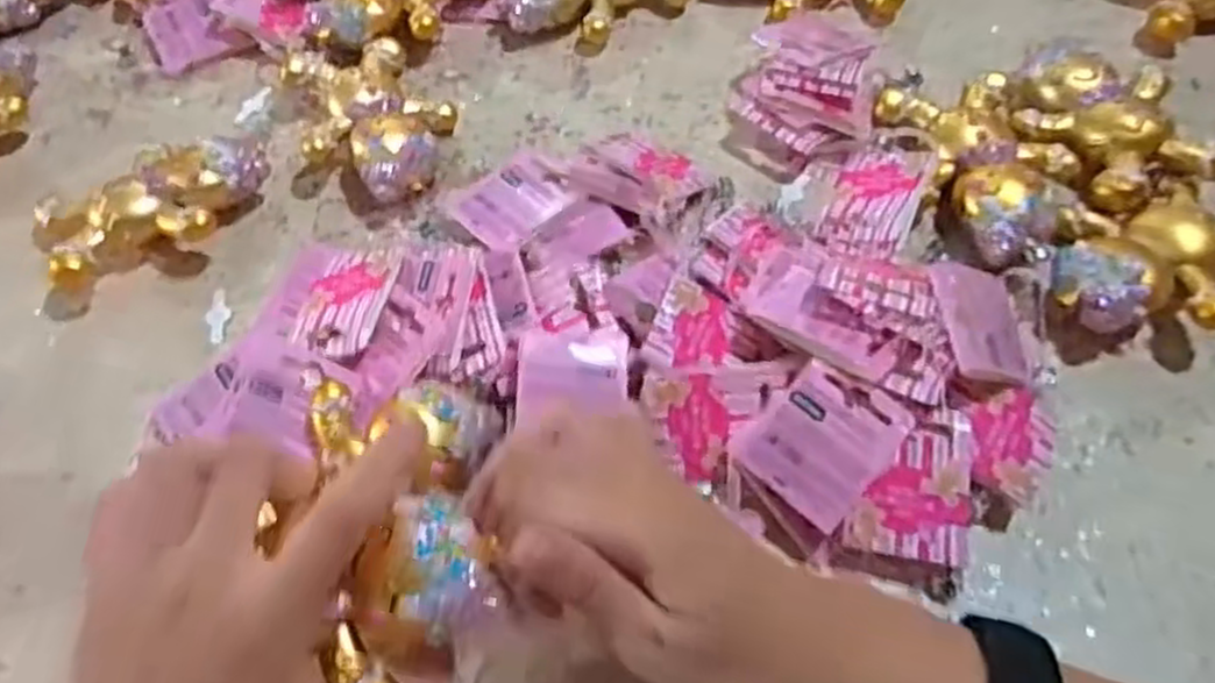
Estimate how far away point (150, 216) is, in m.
0.438
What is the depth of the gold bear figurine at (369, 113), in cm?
48.9
